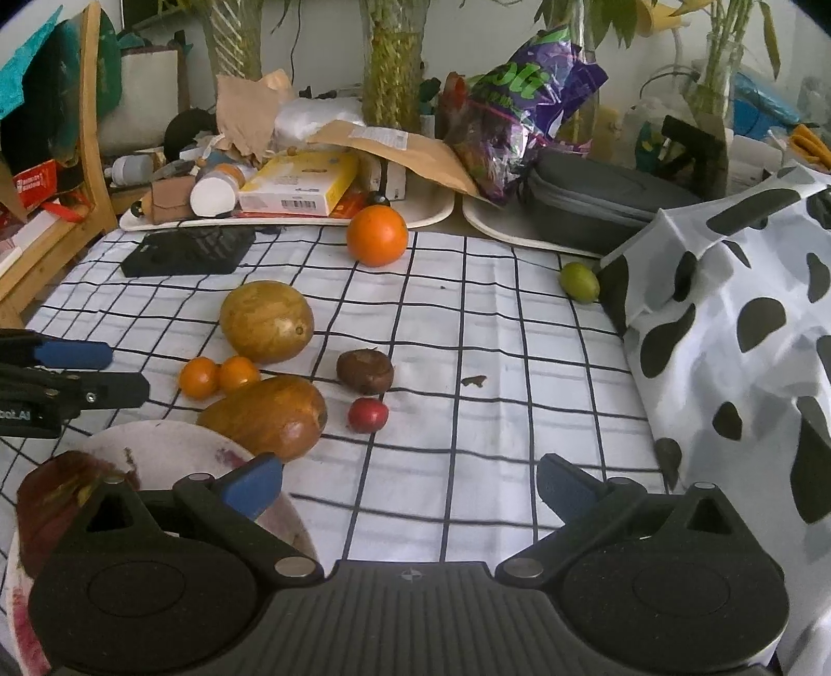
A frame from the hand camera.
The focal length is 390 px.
Which one is physically more compact, the round brown fruit at pixel (x=266, y=320) or the small red fruit at pixel (x=367, y=414)?
A) the round brown fruit
B) the small red fruit
Answer: B
Judging by the image, which way, down or up, should the green fruit at pixel (x=578, y=280) go to reach the small red fruit at pixel (x=367, y=414)?
A) up
B) down
Answer: B
I need the round brown fruit at pixel (x=266, y=320) at the cow-print fabric at pixel (x=716, y=299). Do I move it left or right in the picture?
A) left
B) right
Answer: B
Which horizontal direction must the green fruit at pixel (x=578, y=280) itself travel to be centred in the picture?
A) left
B) right
Answer: A
Taking the small red fruit at pixel (x=367, y=414) as the fixed target, in which direction, right or left, must the cow-print fabric at pixel (x=716, y=299) travel within the frame?
A) right
B) left
Answer: B
